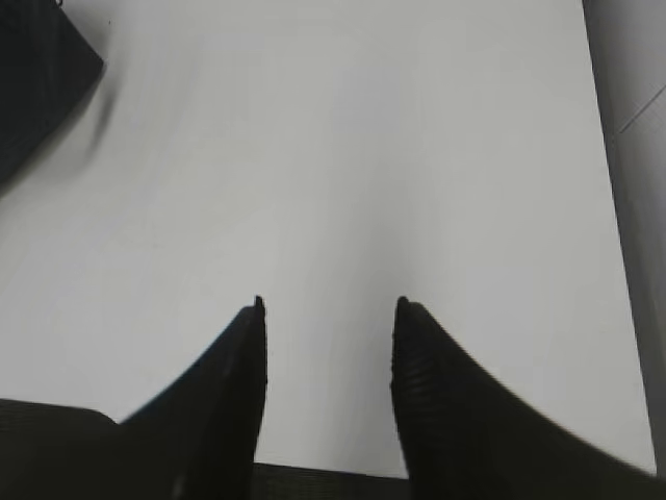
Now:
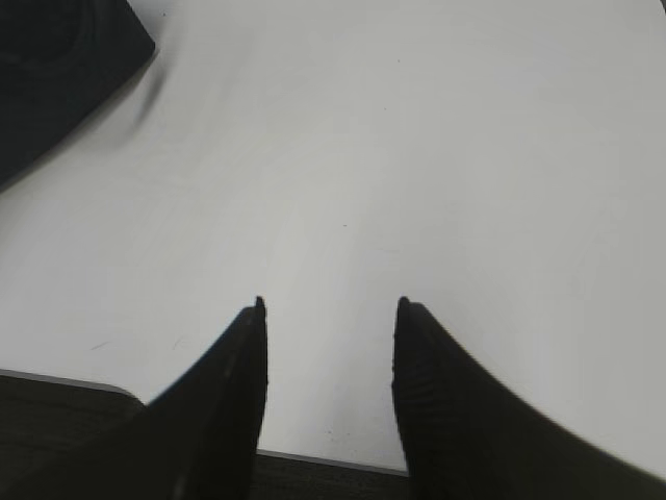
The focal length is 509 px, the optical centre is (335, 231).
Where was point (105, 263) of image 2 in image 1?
[72, 295]
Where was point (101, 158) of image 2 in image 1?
[59, 187]
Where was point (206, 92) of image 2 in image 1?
[156, 115]
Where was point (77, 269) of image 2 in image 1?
[47, 301]
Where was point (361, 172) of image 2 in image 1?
[300, 205]
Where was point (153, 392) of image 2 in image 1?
[122, 412]
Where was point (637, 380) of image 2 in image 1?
hidden
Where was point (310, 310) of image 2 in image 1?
hidden
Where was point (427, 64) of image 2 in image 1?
[364, 90]
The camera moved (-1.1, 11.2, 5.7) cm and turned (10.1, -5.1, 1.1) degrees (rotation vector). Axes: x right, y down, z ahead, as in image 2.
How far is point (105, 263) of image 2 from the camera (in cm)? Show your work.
In image 1: (72, 295)
Lens distortion: small
Corrected for the turn = (72, 295) rotated by (-10.1, 5.1, -1.1) degrees = (120, 389)
Shift in y = 389 - 263 = 126 px
Pixels from centre = 389 - 231 = 158 px
Depth = (focal length * move down - pixels from centre * move ahead) / shift = (509 * 11.2 - 158 * 5.7) / 126 = (5700.8 - 900.6) / 126 = 4800.2 / 126 = 38.1 cm
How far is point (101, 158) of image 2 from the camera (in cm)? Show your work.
In image 1: (59, 187)
Lens distortion: small
Corrected for the turn = (59, 187) rotated by (-10.1, 5.1, -1.1) degrees = (115, 282)
Shift in y = 282 - 158 = 124 px
Pixels from centre = 282 - 231 = 51 px
Depth = (focal length * move down - pixels from centre * move ahead) / shift = (509 * 11.2 - 51 * 5.7) / 124 = (5700.8 - 290.7) / 124 = 5410.1 / 124 = 43.6 cm
